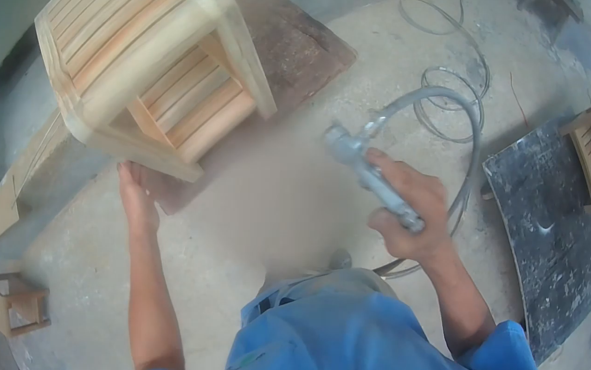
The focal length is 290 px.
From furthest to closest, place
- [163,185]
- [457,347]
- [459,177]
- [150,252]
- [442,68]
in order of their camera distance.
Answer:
[442,68], [459,177], [163,185], [150,252], [457,347]

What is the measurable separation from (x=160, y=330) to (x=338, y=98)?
4.448 feet

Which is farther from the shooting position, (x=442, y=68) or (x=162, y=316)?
(x=442, y=68)

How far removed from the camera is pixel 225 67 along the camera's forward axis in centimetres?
65.8

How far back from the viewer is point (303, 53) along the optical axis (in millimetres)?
794

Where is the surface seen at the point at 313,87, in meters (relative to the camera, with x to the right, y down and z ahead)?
(0.054, -0.272, 0.769)

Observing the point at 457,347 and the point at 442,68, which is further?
the point at 442,68

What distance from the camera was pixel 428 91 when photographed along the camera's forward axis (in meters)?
0.253

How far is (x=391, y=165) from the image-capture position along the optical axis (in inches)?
9.43

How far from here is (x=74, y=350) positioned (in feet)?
4.583

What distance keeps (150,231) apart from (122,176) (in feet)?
0.348

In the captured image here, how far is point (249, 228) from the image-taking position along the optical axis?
1.380 m

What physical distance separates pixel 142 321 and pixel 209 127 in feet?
1.467

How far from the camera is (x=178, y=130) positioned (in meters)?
0.631

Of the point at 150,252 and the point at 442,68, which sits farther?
the point at 442,68

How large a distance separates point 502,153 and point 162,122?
1.386 m

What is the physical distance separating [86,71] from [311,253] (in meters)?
1.281

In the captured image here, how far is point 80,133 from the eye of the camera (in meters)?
0.314

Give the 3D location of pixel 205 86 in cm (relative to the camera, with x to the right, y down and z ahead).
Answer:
(-21.5, -24.5, 64.4)

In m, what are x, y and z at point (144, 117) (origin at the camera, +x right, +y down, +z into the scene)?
(-0.376, -0.178, 0.637)

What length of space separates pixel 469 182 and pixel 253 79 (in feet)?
1.434

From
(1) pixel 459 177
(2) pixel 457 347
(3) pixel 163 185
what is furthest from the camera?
(1) pixel 459 177

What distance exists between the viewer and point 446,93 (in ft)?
0.844
